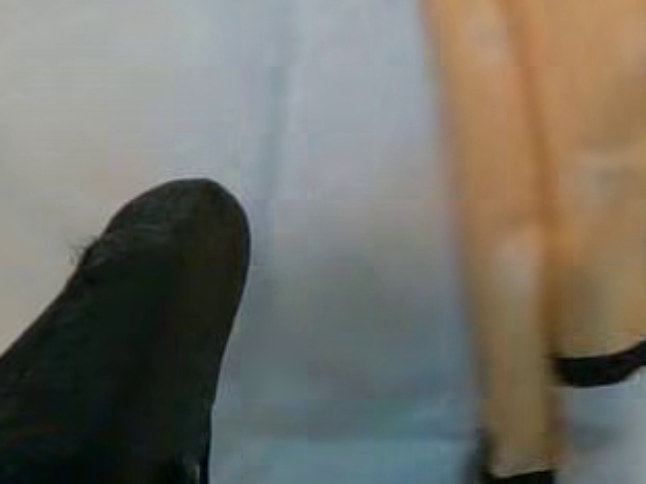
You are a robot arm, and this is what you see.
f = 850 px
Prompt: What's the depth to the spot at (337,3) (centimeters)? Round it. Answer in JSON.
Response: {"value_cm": 15}

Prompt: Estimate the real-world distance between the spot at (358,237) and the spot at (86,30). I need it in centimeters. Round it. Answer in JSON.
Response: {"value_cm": 6}

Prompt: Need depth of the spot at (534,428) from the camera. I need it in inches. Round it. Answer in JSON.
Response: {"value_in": 6}

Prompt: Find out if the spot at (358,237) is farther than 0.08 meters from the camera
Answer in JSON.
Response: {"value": true}

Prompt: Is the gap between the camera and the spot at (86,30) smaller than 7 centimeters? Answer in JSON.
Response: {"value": false}

